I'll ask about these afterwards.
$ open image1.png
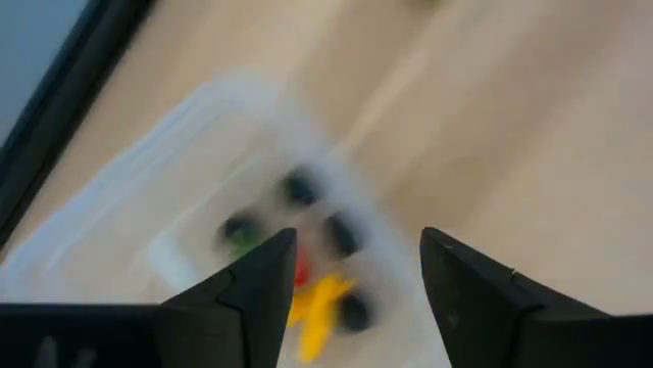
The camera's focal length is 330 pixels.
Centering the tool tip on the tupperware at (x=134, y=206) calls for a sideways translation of 5.5 inches left.
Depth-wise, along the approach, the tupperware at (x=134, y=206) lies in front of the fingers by 4.1 inches.
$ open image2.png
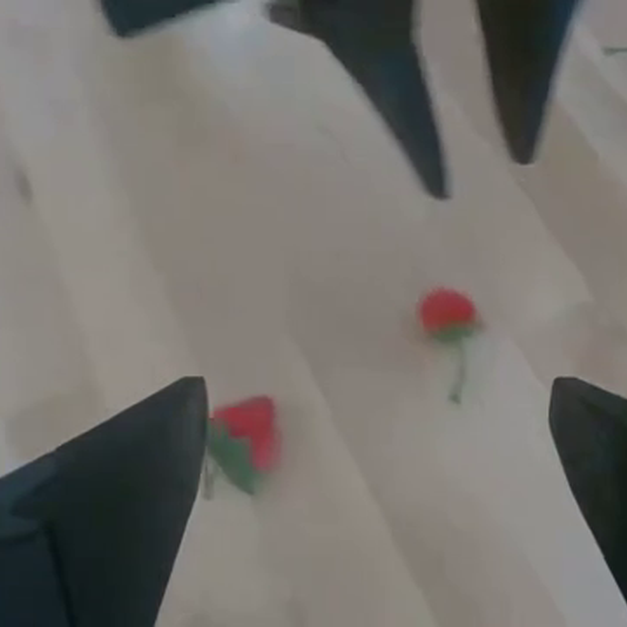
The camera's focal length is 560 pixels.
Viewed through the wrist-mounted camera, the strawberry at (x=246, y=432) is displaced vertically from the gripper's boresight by 2.9 inches down.
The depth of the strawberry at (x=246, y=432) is 9.1 inches.
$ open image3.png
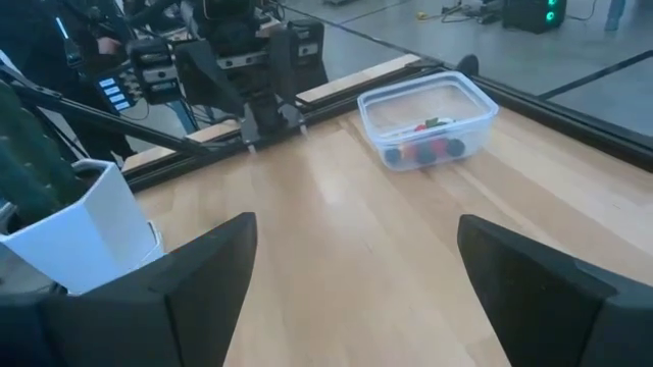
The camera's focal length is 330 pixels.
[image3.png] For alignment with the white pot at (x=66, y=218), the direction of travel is left.
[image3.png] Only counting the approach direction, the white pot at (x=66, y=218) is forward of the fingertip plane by 8.2 inches.
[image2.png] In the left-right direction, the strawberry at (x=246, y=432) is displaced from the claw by 1.9 inches left.
